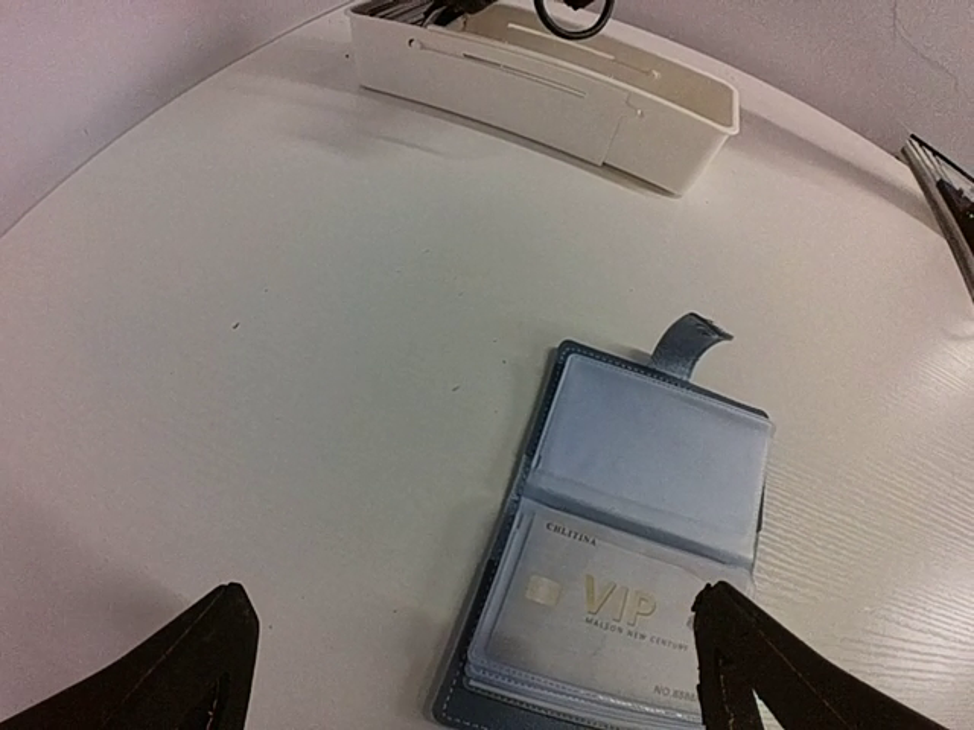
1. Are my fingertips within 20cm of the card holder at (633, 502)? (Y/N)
Y
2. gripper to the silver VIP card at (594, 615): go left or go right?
right
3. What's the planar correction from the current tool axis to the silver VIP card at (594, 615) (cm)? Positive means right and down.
(4.1, 5.9)
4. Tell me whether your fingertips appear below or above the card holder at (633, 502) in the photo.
below
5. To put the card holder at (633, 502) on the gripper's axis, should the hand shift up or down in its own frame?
down
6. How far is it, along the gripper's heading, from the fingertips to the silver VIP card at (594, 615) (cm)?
4.3
